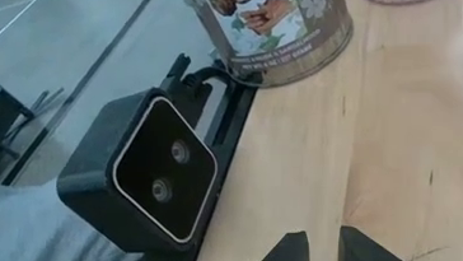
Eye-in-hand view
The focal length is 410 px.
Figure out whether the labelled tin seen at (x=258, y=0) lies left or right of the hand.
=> left
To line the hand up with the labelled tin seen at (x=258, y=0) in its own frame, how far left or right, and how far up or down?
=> 0.023 m to the left; 0.063 m up
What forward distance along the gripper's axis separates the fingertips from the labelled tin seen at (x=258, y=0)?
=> 0.106 m
